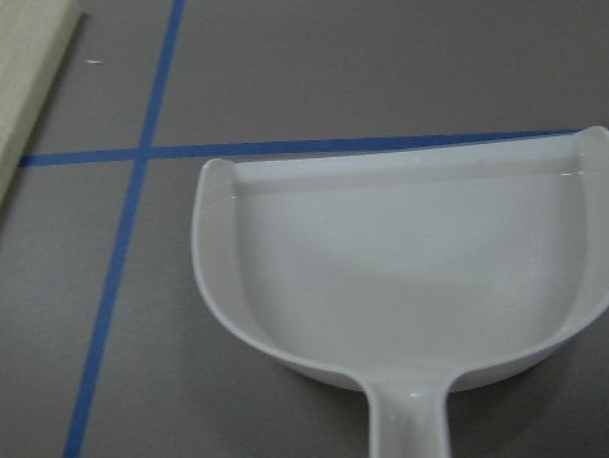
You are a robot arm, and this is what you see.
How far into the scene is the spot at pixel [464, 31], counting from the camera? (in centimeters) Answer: Roughly 42.0 cm
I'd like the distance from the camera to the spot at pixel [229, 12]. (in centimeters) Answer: Roughly 47.8 cm
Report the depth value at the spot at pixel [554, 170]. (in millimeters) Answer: Roughly 351 mm
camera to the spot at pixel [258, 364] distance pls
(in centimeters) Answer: Roughly 32.6 cm
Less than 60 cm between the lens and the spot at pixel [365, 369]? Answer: Yes
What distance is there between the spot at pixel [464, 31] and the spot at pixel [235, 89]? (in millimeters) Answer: Roughly 165 mm
